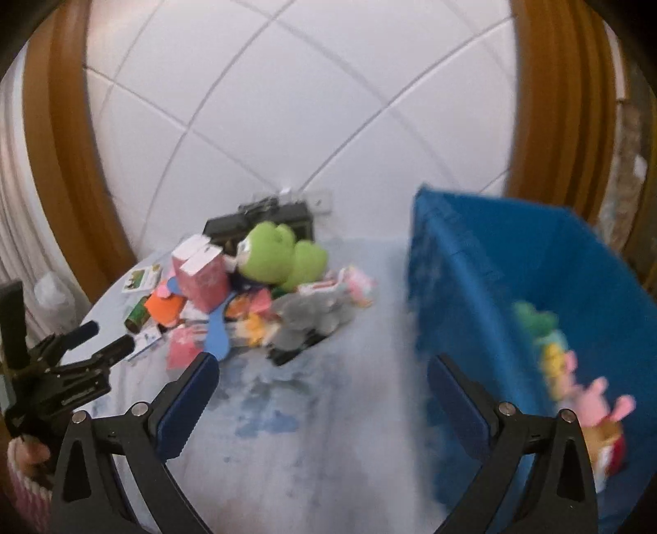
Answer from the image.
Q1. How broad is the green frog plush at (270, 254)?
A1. 12.9cm

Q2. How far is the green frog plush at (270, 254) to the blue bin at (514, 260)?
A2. 55.7cm

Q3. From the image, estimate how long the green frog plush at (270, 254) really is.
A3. 20.3cm

